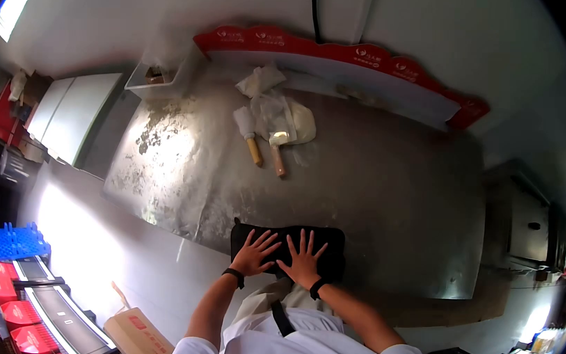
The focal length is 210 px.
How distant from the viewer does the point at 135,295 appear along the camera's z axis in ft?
4.593

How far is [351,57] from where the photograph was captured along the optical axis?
698mm

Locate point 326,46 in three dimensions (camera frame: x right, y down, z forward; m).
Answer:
(0.170, -0.498, 0.695)

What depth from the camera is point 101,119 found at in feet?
2.862

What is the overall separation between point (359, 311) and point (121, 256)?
1764mm

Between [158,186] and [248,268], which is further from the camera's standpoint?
[158,186]

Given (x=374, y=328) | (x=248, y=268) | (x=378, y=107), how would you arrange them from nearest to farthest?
(x=374, y=328)
(x=248, y=268)
(x=378, y=107)

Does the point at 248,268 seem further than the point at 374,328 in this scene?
Yes

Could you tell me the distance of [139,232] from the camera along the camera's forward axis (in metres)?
1.640

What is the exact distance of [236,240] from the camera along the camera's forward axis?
0.662m

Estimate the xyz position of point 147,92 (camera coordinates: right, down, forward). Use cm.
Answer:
(-65.0, -42.5, 82.9)

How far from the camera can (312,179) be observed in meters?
0.734

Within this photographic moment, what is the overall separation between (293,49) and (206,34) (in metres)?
0.386

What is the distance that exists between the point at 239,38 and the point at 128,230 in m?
1.717

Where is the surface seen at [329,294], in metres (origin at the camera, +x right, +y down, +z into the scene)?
(0.121, 0.294, 0.472)

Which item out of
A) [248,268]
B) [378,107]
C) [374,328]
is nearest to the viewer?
[374,328]

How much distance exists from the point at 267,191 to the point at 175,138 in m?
0.445

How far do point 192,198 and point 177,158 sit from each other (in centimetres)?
17.6

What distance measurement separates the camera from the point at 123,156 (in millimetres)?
764

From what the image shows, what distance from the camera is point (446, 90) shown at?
0.645m

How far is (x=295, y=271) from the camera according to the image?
0.596m

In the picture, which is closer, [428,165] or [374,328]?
[374,328]

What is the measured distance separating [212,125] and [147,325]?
62.57 inches
